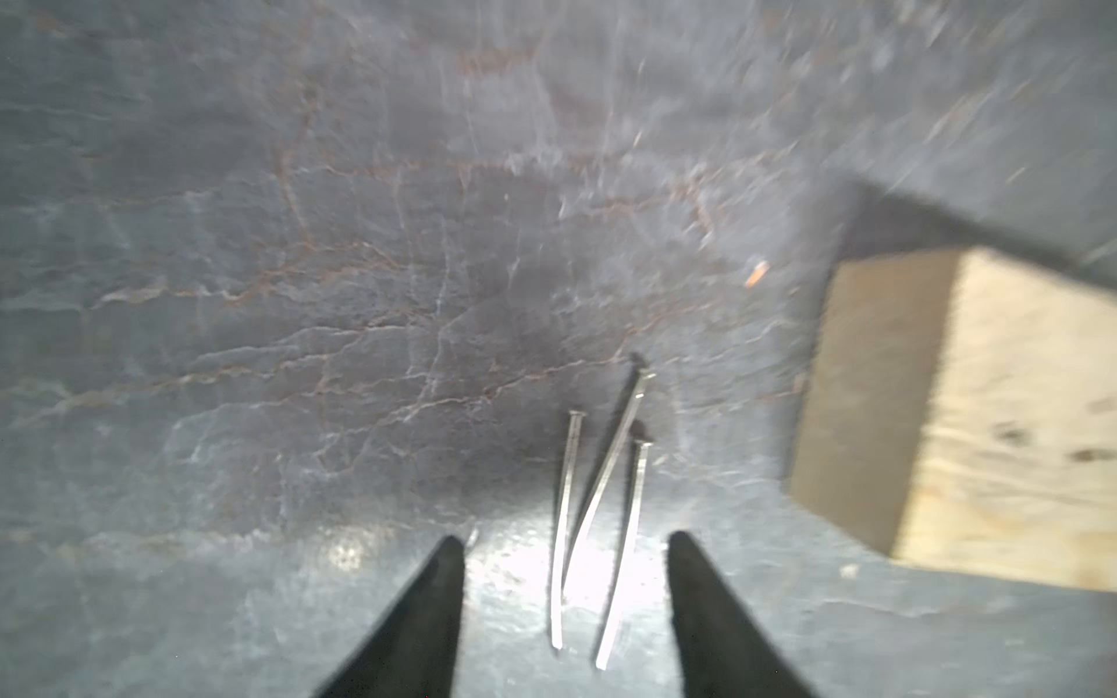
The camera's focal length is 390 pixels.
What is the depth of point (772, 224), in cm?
13.0
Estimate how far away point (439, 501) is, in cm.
11.3
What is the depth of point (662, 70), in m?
0.118
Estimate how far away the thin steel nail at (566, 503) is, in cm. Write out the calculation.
True span ≈ 7.1 cm
Endpoints: (553, 646), (575, 410)
Apparent span = √((575 - 553)² + (646 - 410)²) = 237 px
Depth = focal length · true span / apparent span = 390 · 7.1 / 237 = 11.7 cm
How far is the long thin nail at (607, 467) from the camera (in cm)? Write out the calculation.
True span ≈ 6.5 cm
Endpoints: (566, 571), (648, 368)
Apparent span = √((648 - 566)² + (571 - 368)²) = 219 px
Depth = focal length · true span / apparent span = 390 · 6.5 / 219 = 11.6 cm
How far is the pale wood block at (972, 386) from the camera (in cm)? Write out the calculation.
True span ≈ 7.9 cm
Endpoints: (948, 570), (990, 251)
Apparent span = √((990 - 948)² + (570 - 251)²) = 322 px
Depth = focal length · true span / apparent span = 390 · 7.9 / 322 = 9.6 cm
